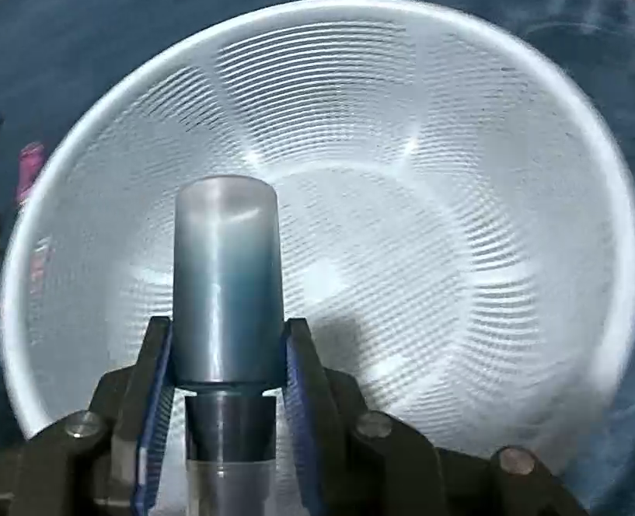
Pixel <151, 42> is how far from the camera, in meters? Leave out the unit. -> 0.380
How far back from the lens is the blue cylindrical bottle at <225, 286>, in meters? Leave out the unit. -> 0.111
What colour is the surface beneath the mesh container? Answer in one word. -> Blue
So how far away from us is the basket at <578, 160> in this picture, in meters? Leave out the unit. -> 0.170
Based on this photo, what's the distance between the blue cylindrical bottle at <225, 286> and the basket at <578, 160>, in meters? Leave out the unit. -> 0.148
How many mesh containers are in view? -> There is one mesh container.
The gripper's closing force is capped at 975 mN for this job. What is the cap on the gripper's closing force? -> 975 mN
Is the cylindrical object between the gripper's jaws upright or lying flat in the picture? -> Upright in the picture
